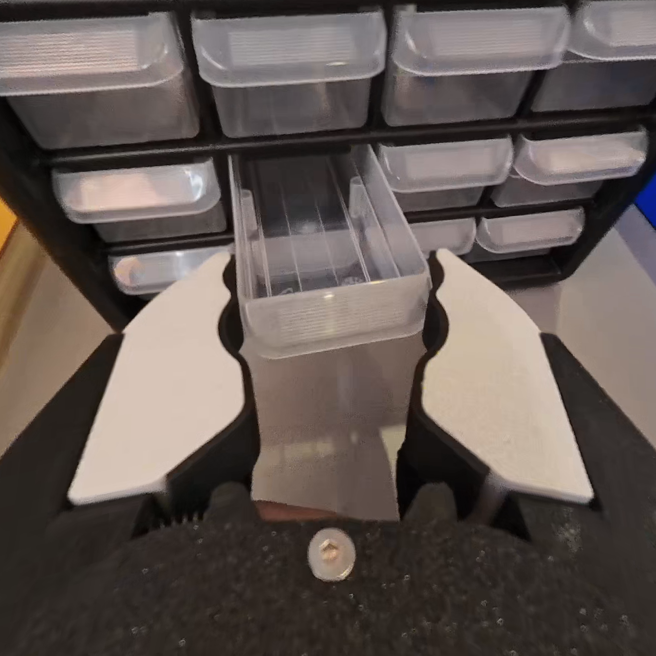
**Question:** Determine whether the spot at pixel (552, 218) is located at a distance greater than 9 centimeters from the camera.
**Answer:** Yes.

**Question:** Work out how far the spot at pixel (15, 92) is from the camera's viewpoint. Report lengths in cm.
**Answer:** 10.0 centimeters.

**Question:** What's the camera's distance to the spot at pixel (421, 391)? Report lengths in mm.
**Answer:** 77 millimeters.

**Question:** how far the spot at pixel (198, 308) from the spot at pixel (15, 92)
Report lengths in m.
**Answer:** 0.077 meters.

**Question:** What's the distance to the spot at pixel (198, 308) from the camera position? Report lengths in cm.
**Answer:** 9.9 centimeters.

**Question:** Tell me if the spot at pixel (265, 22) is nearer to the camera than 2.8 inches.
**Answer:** No.

